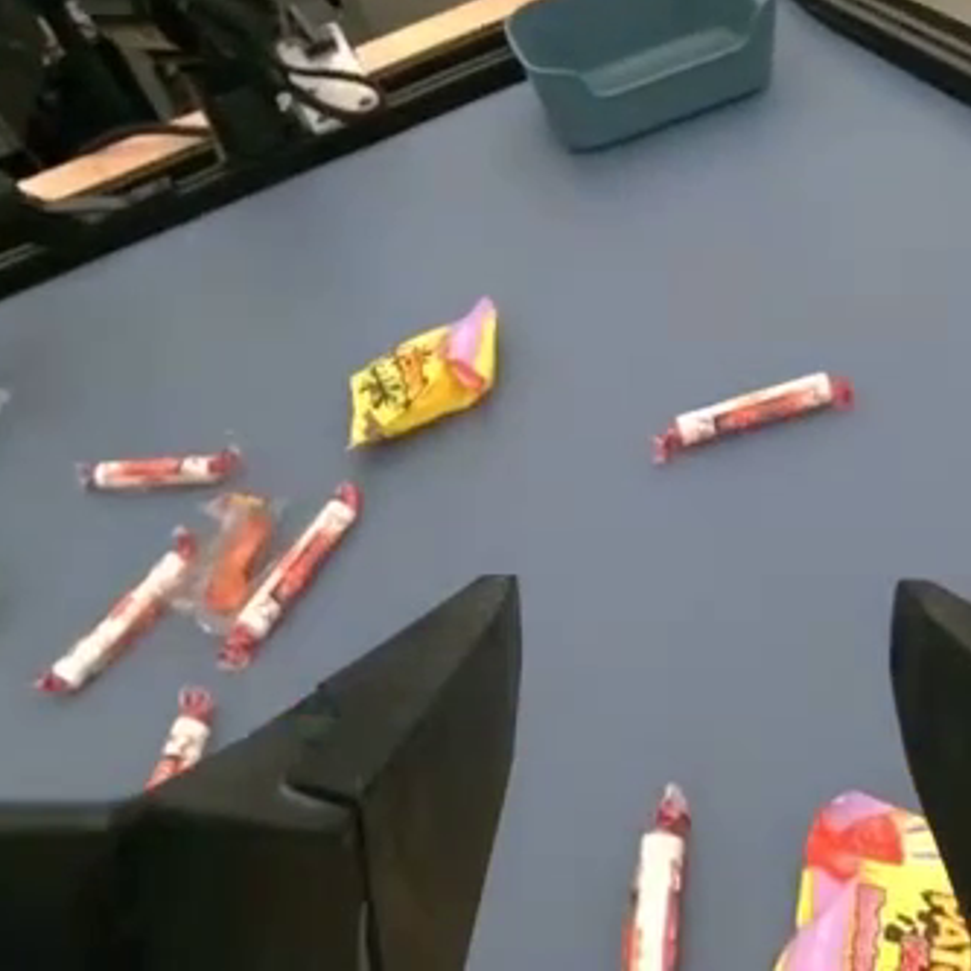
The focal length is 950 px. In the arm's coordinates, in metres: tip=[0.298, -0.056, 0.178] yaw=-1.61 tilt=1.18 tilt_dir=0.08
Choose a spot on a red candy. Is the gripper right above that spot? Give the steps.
Red candy: pixel (812, 392)
Going straight down, the gripper lands: below the picture
Gap right in the picture ≈ 0.016 m
Gap up in the picture ≈ 0.221 m
Picture right, in the arm's axes = (cos(yaw), sin(yaw)) = (cos(-1.61), sin(-1.61)) = (-0.039, -0.999)
Picture up, in the arm's axes = (-sin(yaw), cos(yaw)) = (0.999, -0.039)
Move = gap right × picture right + gap up × picture up = 0.016 × (-0.039, -0.999) + 0.221 × (0.999, -0.039) = (0.220, -0.025) m
Target = tip + move = (0.298, -0.056) + (0.220, -0.025) = (0.518, -0.081) m
Length of the move = √(0.220² + (-0.025)²) = 0.221 m
Lined up (within 0.02 m)? 0.221 ≥ 0.02, so no
